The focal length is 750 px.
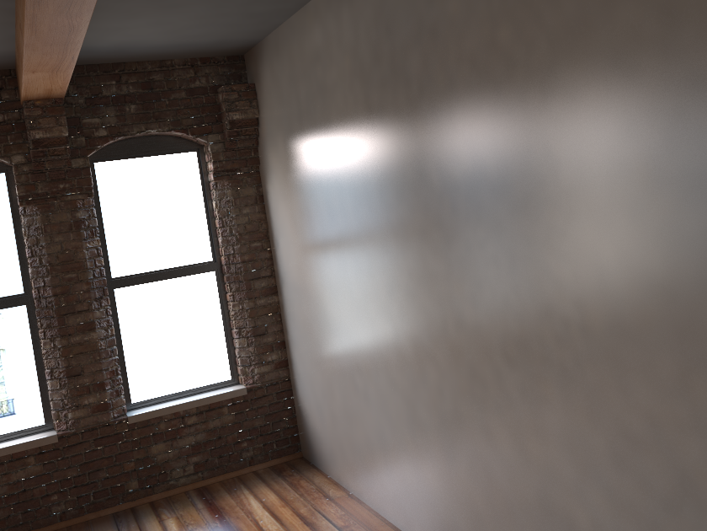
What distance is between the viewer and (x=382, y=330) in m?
4.55

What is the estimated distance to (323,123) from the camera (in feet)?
15.8

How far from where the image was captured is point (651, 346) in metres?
2.60

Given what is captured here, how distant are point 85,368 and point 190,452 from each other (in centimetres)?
107

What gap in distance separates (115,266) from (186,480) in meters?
1.78

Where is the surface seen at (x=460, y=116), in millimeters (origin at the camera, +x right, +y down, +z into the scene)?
(492, -680, 3385)

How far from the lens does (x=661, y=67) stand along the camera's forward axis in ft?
7.66

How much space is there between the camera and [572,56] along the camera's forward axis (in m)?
2.68

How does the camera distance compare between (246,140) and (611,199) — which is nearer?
(611,199)

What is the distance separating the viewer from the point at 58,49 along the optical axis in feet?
12.8

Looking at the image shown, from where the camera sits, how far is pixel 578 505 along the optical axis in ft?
10.3

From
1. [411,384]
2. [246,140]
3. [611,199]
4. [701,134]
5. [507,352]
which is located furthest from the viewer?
[246,140]

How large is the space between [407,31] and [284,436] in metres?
3.82

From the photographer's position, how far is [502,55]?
9.95ft

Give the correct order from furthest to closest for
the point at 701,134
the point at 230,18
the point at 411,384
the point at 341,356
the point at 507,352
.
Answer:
the point at 341,356 > the point at 230,18 > the point at 411,384 > the point at 507,352 > the point at 701,134

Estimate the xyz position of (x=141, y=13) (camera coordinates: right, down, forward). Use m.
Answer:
(-1.27, -1.51, 4.38)

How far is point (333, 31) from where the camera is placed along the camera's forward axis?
4.43 meters

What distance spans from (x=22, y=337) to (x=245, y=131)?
7.60 ft

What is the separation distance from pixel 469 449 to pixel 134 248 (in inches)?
131

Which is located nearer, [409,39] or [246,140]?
[409,39]

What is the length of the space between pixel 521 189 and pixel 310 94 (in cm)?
223

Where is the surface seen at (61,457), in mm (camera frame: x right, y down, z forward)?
(-2177, 1421, 5623)
